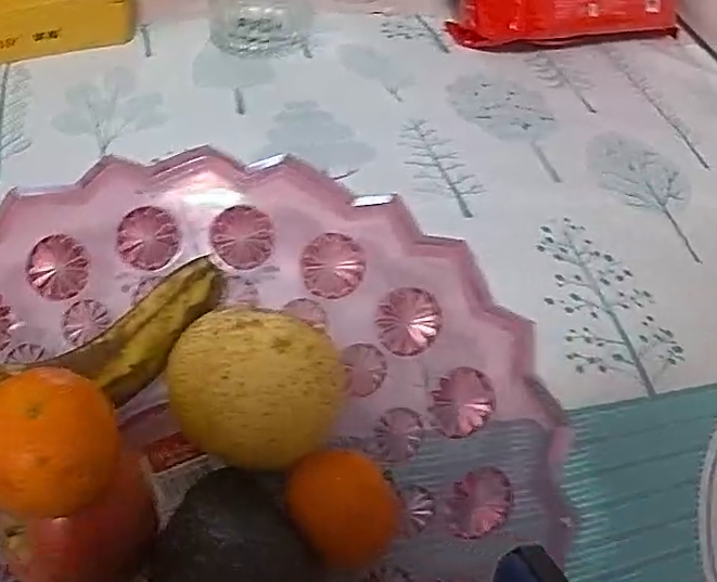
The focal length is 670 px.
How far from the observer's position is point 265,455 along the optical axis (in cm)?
22.9

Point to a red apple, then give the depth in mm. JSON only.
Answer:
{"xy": [84, 547], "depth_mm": 188}

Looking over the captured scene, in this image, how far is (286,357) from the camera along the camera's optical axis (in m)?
0.23

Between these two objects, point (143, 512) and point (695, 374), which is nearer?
point (143, 512)

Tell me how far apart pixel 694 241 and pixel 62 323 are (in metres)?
0.41

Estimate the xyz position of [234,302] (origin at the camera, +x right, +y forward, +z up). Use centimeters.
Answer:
(-5.6, 30.1, -0.5)

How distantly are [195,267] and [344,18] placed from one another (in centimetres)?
35.5

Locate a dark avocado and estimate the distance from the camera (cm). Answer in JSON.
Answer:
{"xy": [235, 569], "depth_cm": 19.4}

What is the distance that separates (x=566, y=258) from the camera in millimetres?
393

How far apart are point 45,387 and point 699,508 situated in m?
0.31

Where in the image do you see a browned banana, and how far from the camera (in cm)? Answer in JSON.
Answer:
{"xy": [116, 331], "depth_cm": 26.0}

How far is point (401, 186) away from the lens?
407mm

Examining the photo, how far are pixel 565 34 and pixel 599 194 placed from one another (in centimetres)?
18.8

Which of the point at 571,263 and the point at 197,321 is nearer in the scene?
the point at 197,321

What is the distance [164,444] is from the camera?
0.27 metres

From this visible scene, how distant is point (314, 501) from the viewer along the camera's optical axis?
0.721 ft

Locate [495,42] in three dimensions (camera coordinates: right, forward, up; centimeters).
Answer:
(12.0, 52.4, 20.7)

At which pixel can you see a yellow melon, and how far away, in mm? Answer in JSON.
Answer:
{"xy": [257, 387], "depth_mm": 224}

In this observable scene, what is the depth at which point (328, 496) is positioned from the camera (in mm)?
220

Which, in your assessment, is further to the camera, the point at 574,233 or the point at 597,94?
the point at 597,94

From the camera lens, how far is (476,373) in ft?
0.86
